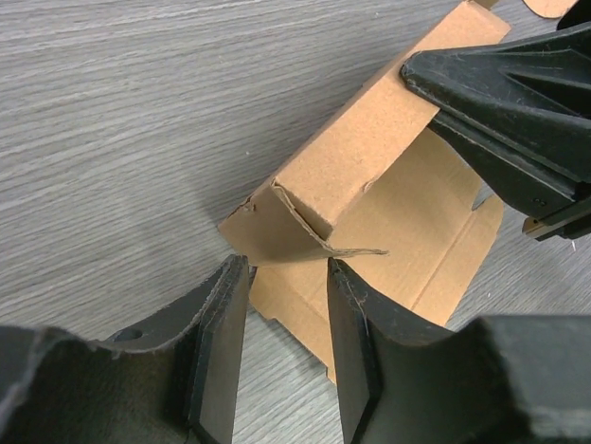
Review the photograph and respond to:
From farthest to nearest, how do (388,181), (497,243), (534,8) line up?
(534,8) > (497,243) > (388,181)

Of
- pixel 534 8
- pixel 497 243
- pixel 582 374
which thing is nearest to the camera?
pixel 582 374

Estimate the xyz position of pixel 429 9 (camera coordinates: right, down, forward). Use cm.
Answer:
(9.8, -15.5, 26.9)

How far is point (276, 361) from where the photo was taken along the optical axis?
0.607 feet

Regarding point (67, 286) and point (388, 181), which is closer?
point (67, 286)

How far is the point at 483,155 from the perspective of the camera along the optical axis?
139mm

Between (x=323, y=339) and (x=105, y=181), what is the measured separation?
5.17 inches

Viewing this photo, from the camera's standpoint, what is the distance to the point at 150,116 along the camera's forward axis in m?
0.18

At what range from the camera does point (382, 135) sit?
4.91 inches

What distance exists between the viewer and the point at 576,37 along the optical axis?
0.14 metres

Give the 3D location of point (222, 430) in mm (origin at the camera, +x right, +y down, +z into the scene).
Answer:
(-19, 54, 96)

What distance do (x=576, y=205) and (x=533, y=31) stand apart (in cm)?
26.4

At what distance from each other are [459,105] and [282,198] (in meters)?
0.07

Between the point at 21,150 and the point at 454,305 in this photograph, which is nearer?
the point at 21,150

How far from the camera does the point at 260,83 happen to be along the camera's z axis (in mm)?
203

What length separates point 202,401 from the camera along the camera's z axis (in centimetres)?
7.5

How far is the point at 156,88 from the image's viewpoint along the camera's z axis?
0.18 metres

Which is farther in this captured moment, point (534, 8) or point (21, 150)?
point (534, 8)

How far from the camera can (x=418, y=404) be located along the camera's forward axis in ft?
0.18

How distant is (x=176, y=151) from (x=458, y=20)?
0.453 feet

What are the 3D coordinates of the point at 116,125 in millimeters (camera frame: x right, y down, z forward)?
(-82, -44, 170)

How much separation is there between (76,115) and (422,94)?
146 mm

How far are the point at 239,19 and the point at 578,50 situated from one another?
0.524ft
